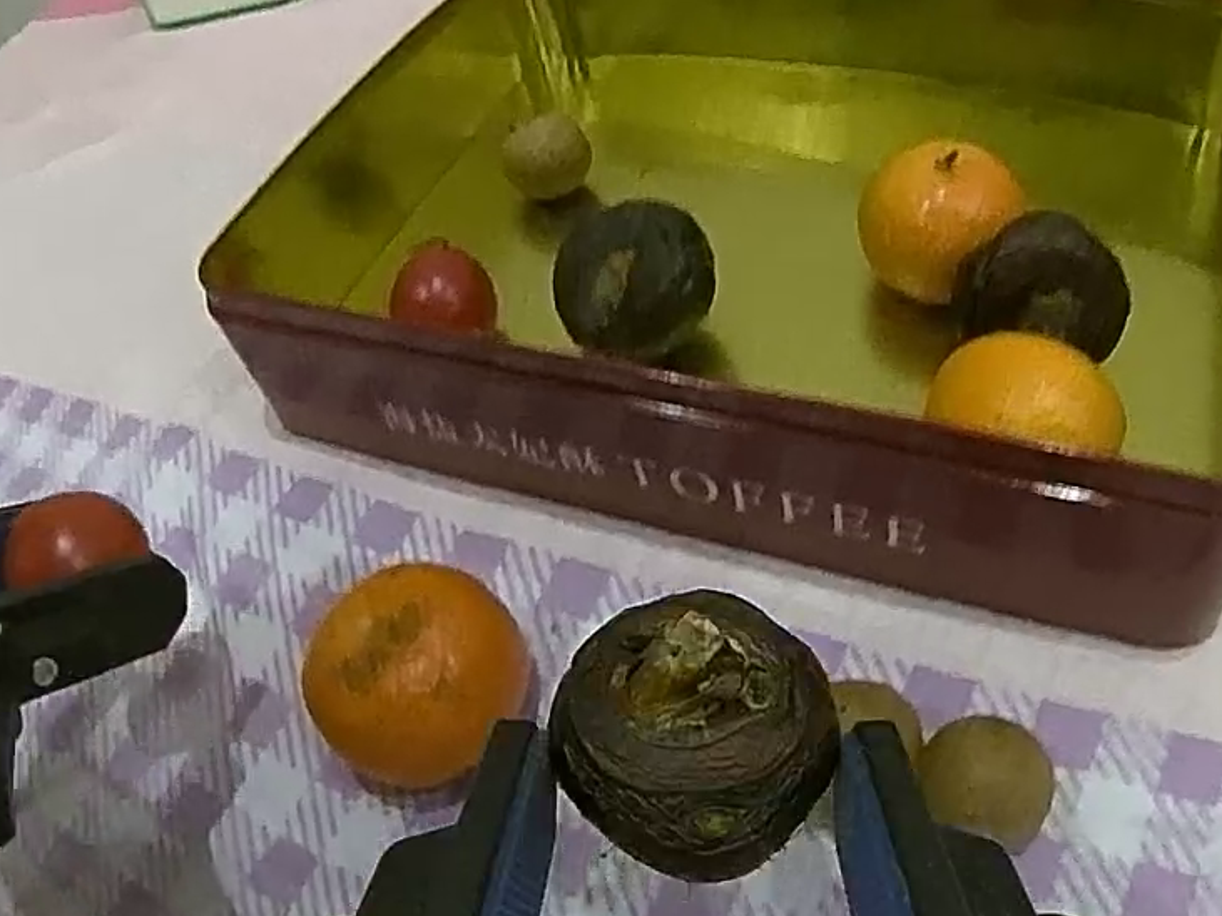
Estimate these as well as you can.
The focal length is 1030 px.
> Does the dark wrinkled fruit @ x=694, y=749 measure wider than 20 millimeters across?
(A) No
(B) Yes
B
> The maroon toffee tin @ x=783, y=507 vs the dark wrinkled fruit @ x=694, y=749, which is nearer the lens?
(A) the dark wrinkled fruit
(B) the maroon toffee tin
A
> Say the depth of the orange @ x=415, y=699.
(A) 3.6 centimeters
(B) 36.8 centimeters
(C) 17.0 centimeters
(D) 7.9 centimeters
C
